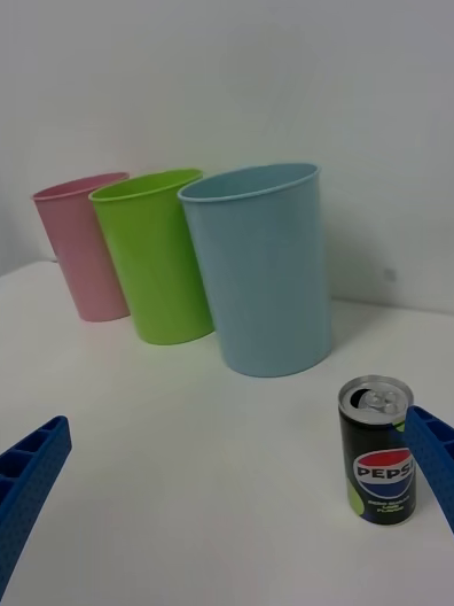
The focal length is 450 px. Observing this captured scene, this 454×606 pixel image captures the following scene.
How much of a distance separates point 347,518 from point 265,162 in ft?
1.573

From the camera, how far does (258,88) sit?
1.986ft

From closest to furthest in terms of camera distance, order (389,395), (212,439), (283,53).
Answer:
(389,395) < (212,439) < (283,53)

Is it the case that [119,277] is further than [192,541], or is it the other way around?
[119,277]

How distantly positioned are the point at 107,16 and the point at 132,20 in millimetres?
55

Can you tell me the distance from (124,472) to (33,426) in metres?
0.165

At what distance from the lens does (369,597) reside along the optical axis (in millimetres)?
293

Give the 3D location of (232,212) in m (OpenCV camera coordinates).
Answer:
(0.005, -0.090, 0.449)

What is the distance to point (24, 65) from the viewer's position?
0.866 metres

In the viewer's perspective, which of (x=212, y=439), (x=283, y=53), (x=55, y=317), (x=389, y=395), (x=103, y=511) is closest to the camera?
(x=389, y=395)

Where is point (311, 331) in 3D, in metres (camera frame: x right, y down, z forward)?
(0.098, 0.032, 0.524)

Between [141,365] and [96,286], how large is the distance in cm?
19.2

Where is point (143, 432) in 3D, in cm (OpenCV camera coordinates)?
(-9.0, 14.0, 49.1)

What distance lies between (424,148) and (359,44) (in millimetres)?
142

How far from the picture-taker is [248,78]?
1.993 ft

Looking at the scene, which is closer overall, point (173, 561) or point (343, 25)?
point (173, 561)

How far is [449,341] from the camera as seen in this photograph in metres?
0.531

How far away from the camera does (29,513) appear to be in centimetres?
11.0

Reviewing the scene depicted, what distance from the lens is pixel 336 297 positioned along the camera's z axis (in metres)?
0.682

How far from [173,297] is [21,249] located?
76.7 centimetres

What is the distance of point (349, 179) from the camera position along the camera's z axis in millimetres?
587

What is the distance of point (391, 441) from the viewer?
0.981 feet

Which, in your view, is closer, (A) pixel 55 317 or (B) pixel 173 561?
(B) pixel 173 561
